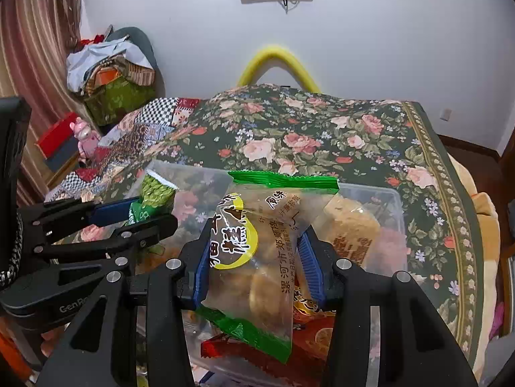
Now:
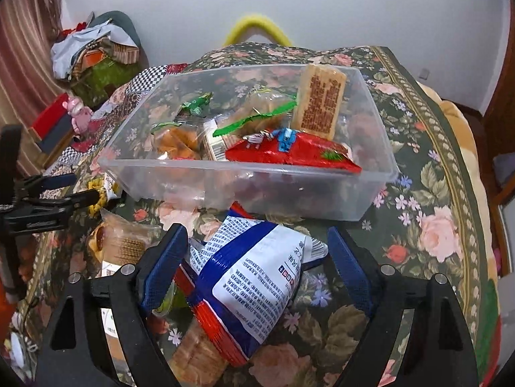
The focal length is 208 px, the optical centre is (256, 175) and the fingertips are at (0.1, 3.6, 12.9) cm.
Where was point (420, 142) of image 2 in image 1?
[444, 269]
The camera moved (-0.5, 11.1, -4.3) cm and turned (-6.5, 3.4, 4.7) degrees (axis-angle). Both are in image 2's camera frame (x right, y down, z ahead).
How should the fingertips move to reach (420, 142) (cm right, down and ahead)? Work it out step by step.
Match in image 1: (444, 269)
Lens distortion: too large to triangulate
Depth ~ 20.1 cm
Right of the camera ~ 20.8 cm
Down from the camera ~ -4.2 cm
Offset = (right, down, depth) - fingertips = (20.8, -4.2, 20.1) - (0.1, 3.6, 12.9) = (20.7, -7.8, 7.2) cm
Would closing now pinch that exact spot? no
